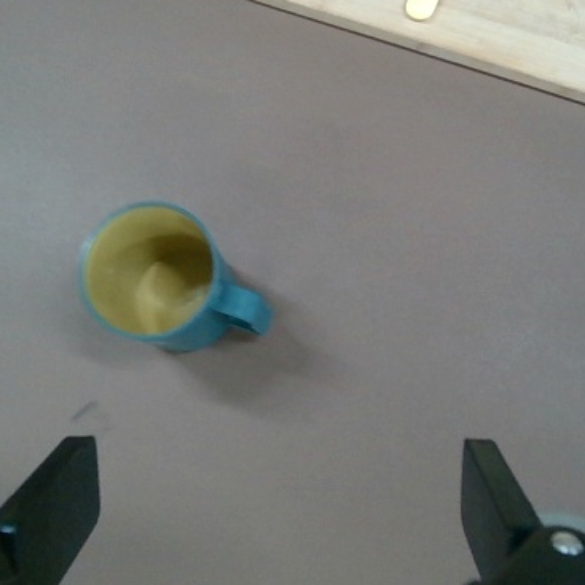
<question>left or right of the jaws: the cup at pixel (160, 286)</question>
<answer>Left, judging by the image.</answer>
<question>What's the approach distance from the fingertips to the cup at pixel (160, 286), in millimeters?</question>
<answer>Approximately 276 millimeters.</answer>
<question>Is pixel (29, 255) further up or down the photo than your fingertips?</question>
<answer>Pixel (29, 255) is further up in the photo.</answer>
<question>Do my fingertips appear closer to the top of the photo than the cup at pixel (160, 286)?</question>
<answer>No.</answer>
